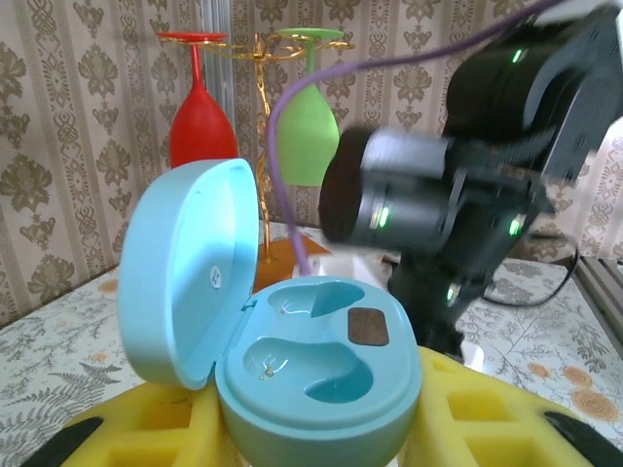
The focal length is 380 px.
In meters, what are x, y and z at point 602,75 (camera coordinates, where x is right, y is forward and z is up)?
(0.139, 0.182, 0.077)

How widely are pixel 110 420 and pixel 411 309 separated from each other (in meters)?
0.225

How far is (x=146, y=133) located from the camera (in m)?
0.656

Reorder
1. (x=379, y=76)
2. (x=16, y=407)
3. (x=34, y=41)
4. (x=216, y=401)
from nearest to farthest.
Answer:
1. (x=216, y=401)
2. (x=16, y=407)
3. (x=34, y=41)
4. (x=379, y=76)

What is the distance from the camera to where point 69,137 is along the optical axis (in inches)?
20.56

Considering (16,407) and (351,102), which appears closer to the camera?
(16,407)

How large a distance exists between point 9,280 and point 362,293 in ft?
1.794

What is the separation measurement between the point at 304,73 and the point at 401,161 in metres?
0.627

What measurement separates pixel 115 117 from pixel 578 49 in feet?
1.989

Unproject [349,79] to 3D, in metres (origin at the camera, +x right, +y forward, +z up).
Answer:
(0.068, 0.728, 0.298)

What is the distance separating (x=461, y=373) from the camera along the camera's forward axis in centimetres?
7.4

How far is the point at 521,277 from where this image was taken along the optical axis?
615mm

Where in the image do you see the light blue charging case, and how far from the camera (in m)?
(321, 360), 0.076 m

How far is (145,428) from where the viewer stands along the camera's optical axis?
6.3 cm

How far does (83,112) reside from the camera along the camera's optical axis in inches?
21.10

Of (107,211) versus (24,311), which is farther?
(107,211)

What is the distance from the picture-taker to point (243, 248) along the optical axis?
10.3 centimetres

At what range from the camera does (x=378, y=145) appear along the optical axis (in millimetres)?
189
